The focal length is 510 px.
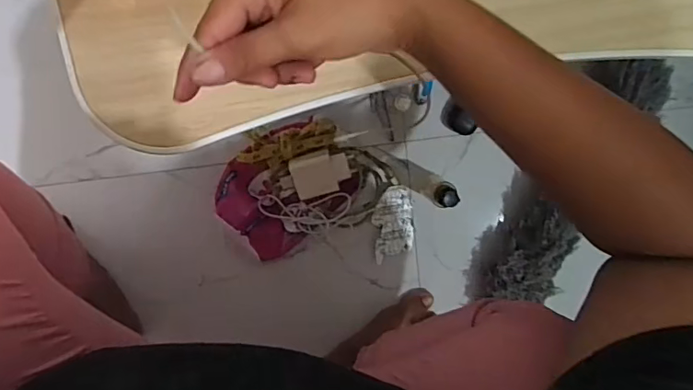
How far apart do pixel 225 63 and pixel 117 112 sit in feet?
0.534

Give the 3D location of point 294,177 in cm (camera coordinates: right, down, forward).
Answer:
(-6.2, -2.0, 61.2)

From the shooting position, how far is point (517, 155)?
318mm

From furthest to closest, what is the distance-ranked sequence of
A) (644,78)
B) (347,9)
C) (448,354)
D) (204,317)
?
1. (204,317)
2. (644,78)
3. (448,354)
4. (347,9)

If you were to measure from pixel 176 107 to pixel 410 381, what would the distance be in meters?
0.262

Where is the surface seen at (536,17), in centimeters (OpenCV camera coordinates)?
(14.5, -13.6, 39.2)

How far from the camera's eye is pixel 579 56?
40.2 cm

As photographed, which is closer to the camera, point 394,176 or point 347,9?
point 347,9

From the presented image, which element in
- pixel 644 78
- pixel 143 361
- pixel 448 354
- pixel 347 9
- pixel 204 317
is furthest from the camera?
pixel 204 317

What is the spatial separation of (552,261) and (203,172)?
17.14 inches

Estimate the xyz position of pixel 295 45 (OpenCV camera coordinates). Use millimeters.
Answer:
(-25, -73, 253)

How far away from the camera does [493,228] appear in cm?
66.4

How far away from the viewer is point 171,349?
0.998ft

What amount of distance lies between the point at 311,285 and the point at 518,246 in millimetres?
267

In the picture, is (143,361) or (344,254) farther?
(344,254)

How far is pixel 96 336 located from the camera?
0.397 meters

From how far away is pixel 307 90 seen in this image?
1.302 ft

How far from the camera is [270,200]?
0.630 metres

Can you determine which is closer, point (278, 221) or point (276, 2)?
point (276, 2)

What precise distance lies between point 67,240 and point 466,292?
47.4 cm

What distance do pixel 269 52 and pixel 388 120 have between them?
0.390 metres

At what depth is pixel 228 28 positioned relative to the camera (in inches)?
10.25

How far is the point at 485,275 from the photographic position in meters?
0.654
